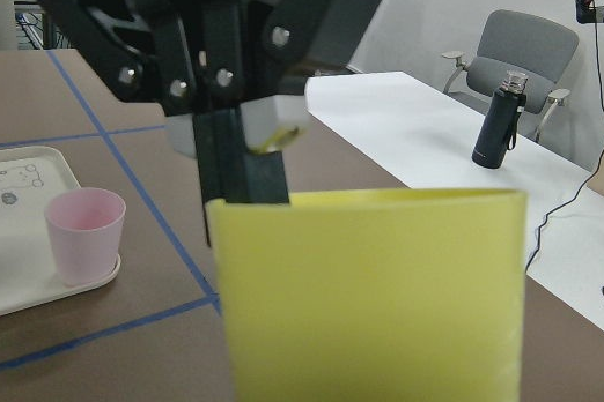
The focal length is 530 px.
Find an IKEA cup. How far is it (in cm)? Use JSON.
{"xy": [372, 300], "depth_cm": 12.3}
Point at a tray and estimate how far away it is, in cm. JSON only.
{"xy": [4, 188], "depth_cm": 68.4}
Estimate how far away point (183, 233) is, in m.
0.671
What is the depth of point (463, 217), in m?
0.124
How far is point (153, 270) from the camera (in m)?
0.603
